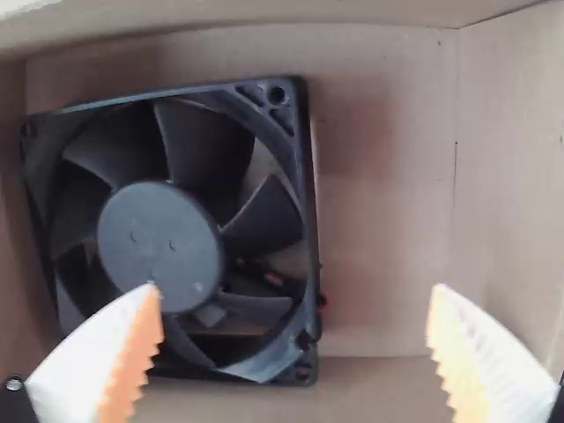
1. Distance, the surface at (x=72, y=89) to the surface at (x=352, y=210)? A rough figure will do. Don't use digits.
twelve centimetres
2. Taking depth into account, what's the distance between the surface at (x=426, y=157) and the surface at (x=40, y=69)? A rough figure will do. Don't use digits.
sixteen centimetres
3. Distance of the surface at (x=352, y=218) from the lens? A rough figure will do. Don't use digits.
seventeen centimetres
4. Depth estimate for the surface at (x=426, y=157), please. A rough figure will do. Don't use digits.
sixteen centimetres
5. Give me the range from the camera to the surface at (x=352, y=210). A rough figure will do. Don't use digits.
seventeen centimetres
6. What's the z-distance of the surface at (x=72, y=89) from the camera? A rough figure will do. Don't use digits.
seventeen centimetres
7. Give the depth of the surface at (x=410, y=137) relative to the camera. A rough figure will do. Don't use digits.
sixteen centimetres
